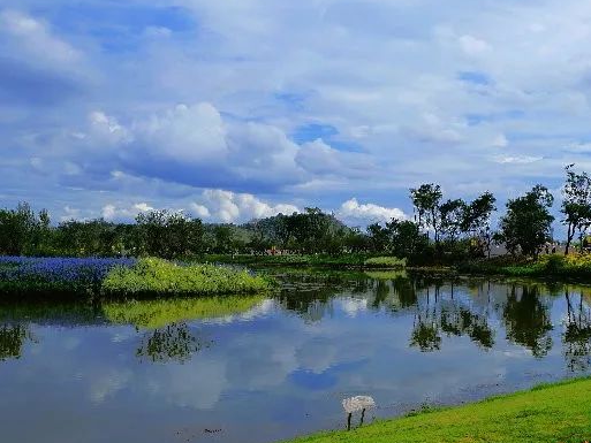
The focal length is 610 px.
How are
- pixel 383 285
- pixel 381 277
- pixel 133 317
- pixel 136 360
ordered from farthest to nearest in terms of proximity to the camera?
pixel 381 277 > pixel 383 285 > pixel 133 317 > pixel 136 360

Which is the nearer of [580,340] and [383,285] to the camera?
[580,340]

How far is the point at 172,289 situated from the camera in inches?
1609

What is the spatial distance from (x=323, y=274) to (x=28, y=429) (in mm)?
57674

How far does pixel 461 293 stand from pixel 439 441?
38.8 metres

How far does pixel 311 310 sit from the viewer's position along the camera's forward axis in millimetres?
35681

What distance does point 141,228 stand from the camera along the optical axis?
80510 mm

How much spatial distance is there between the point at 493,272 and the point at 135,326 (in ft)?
174

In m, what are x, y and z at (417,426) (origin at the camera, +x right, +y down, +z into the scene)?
(2.24, 3.75, 11.04)

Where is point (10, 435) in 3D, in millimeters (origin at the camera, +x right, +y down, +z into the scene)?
(-5922, 4511, 13782)

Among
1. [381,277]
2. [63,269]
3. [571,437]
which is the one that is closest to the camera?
[571,437]

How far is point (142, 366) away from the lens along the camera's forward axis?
20315mm

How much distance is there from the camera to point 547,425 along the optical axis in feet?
31.8

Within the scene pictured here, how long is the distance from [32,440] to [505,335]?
18.8 meters

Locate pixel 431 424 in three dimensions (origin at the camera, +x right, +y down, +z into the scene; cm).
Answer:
(250, 372, 1105)

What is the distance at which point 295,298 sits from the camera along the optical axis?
1639 inches

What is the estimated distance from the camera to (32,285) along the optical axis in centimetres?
3818

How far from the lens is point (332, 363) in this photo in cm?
2068

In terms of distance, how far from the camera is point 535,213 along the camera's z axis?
7540 centimetres

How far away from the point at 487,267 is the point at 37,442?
68.8m

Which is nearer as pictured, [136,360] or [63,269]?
[136,360]

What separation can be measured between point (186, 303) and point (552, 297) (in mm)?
25366

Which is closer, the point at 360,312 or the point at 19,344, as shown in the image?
the point at 19,344
